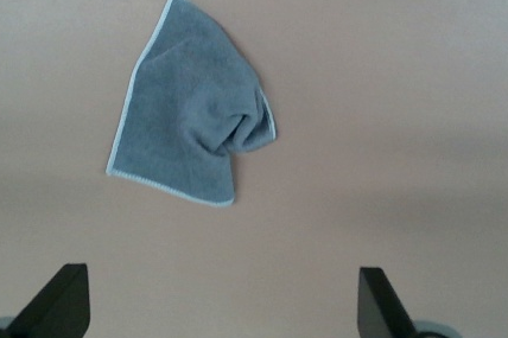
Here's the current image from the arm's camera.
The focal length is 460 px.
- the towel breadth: 6.9 inches.
